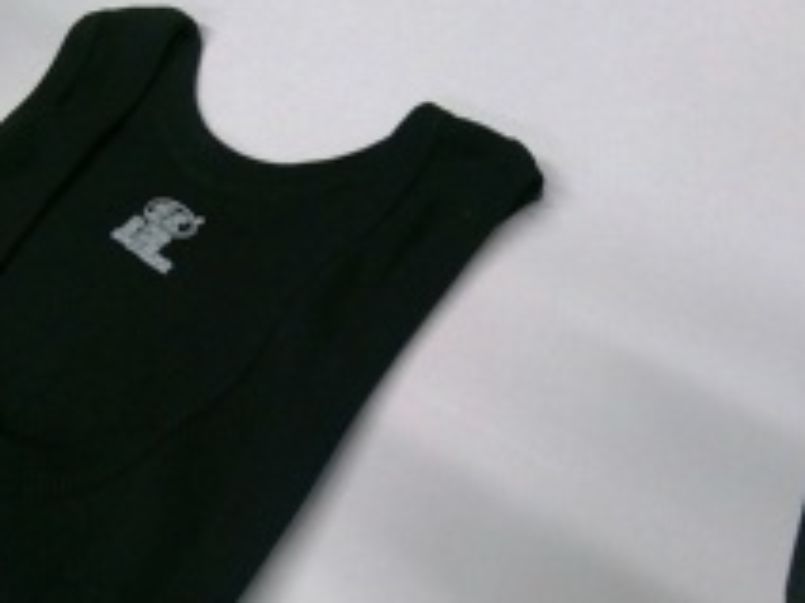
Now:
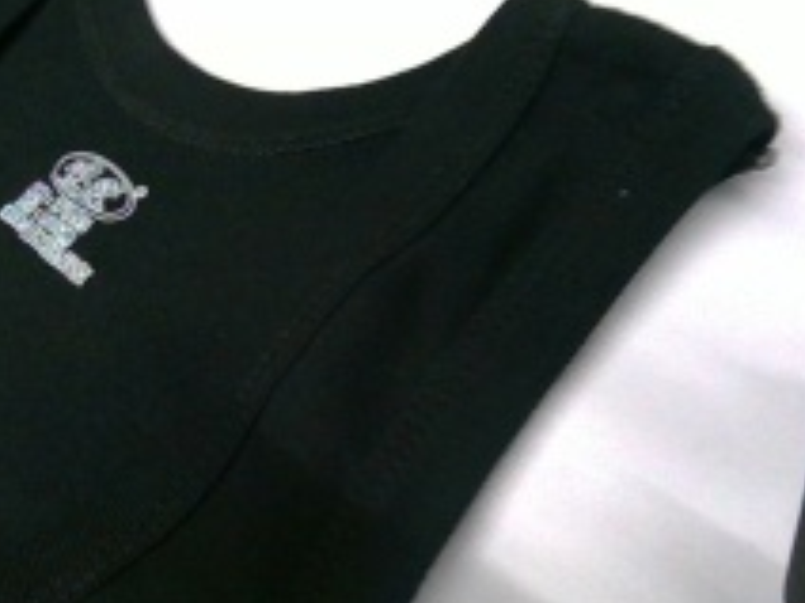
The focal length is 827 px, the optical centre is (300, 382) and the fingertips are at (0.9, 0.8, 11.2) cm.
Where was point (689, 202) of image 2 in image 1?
[497, 220]
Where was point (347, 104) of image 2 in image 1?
[320, 170]
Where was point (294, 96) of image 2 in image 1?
[289, 166]
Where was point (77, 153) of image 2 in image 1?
[160, 198]
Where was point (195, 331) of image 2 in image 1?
[232, 296]
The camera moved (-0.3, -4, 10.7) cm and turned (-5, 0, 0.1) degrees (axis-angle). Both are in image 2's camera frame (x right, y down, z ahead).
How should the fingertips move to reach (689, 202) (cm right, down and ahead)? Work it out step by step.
Match in image 1: (497, 220)
Lens distortion: small
With the camera's turn undone = (497, 220) rotated by (5, 0, -0.1) degrees = (501, 143)
Parallax in x = 501 - 689 = -188 px
Pixels from centre = 501 - 300 = 201 px
Depth = (focal length · move right - pixels from centre · move ahead) / parallax = (827 · (-0.3) - 201 · 10.7) / (-188) = (-248.1 - 2150.7) / (-188) = -2398.8 / (-188) = 12.8 cm
Right of the camera = (x - centre x) · depth / focal length = (689 - 300) · 12.8 / 827 = 6.0 cm
Down from the camera = (y - centre y) · depth / focal length = (202 - 382) · 12.8 / 827 = -2.8 cm
From the fingertips = (right, down, depth) - fingertips = (6.0, -2.8, 12.8) - (0.9, 0.8, 11.2) = (5.1, -3.6, 1.6) cm
Between the fingers? no
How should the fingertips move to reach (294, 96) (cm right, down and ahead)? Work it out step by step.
Match in image 1: (289, 166)
Lens distortion: small
With the camera's turn undone = (289, 166) rotated by (5, 0, -0.1) degrees = (288, 87)
Parallax in y = 87 - 96 = -9 px, too small to triangulate
Depth ≈ 15.5 cm
Right of the camera = (x - centre x) · depth / focal length = (294 - 300) · 15.5 / 827 = -0.1 cm
Down from the camera = (y - centre y) · depth / focal length = (96 - 382) · 15.5 / 827 = -5.4 cm
From the fingertips = (right, down, depth) - fingertips = (-0.1, -5.4, 15.5) - (0.9, 0.8, 11.2) = (-1.0, -6.2, 4.3) cm
Between the fingers? no
